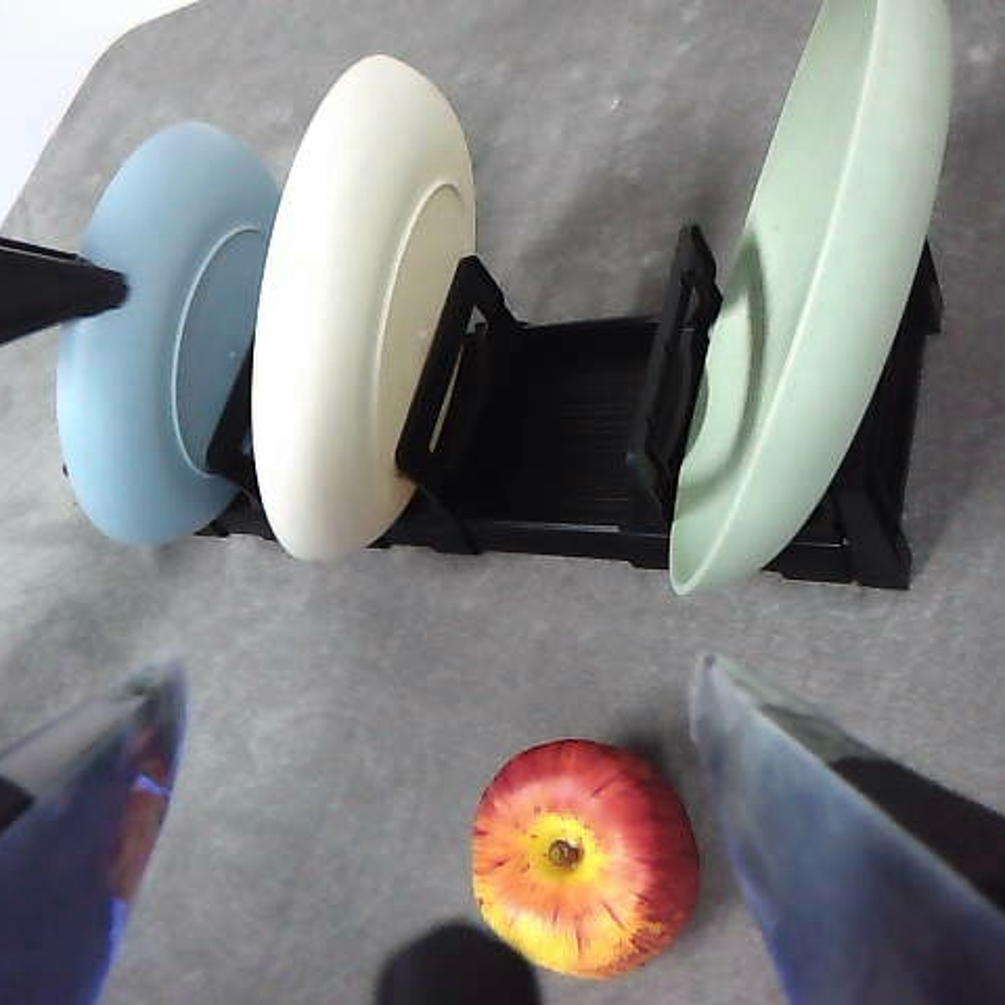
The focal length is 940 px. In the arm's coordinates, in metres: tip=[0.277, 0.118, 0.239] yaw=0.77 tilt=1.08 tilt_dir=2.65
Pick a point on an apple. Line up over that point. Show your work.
Apple: at (587, 869)
Going straight down, the gripper lands at: (790, 964)
Offset right in the picture ≈ -0.043 m
Offset up in the picture ≈ 0.020 m
Picture right, in the arm's axes = (cos(yaw), sin(yaw)) = (cos(0.77), sin(0.77)) = (0.718, 0.696)
Picture up, in the arm's axes = (-sin(yaw), cos(yaw)) = (-0.696, 0.718)
Move = offset right × picture right + offset up × picture up = -0.043 × (0.718, 0.696) + 0.020 × (-0.696, 0.718) = (-0.045, -0.016) m
New position = tip + move = (0.277, 0.118) + (-0.045, -0.016) = (0.232, 0.102) m
Length of the move = √((-0.045)² + (-0.016)²) = 0.048 m
Lined up before moving (within 0.02 m)? 0.048 ≥ 0.02, so no
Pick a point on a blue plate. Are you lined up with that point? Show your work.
Blue plate: at (183, 218)
Going straight down, the gripper lands at: (790, 964)
Offset right in the picture ≈ -0.164 m
Offset up in the picture ≈ 0.278 m
Picture right, in the arm's axes = (cos(yaw), sin(yaw)) = (cos(0.77), sin(0.77)) = (0.718, 0.696)
Picture up, in the arm's axes = (-sin(yaw), cos(yaw)) = (-0.696, 0.718)
Move = offset right × picture right + offset up × picture up = -0.164 × (0.718, 0.696) + 0.278 × (-0.696, 0.718) = (-0.311, 0.085) m
New position = tip + move = (0.277, 0.118) + (-0.311, 0.085) = (-0.034, 0.203) m
Length of the move = √((-0.311)² + 0.085²) = 0.322 m
Lined up (within 0.02 m)? 0.322 ≥ 0.02, so no
